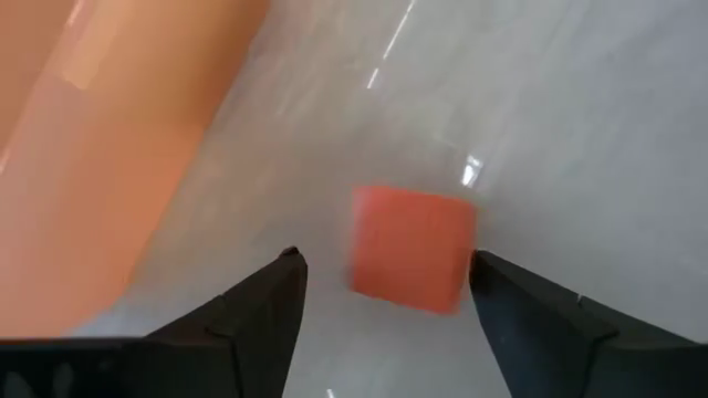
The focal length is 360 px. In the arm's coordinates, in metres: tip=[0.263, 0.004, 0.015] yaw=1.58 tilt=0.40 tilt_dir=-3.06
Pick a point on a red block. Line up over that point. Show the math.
Red block: pixel (409, 248)
Where the gripper would land: (390, 264)
Gap right in the picture ≈ 0.006 m
Gap up in the picture ≈ 0.005 m
Picture right, in the arm's axes = (cos(yaw), sin(yaw)) = (cos(1.58), sin(1.58)) = (-0.009, 1.000)
Picture up, in the arm's axes = (-sin(yaw), cos(yaw)) = (-1.000, -0.009)
Move = gap right × picture right + gap up × picture up = 0.006 × (-0.009, 1.000) + 0.005 × (-1.000, -0.009) = (-0.005, 0.006) m
New position = tip + move = (0.263, 0.004) + (-0.005, 0.006) = (0.258, 0.010) m
Length of the move = √((-0.005)² + 0.006²) = 0.008 m
Lined up already (within 0.02 m)? 0.008 < 0.02, so yes
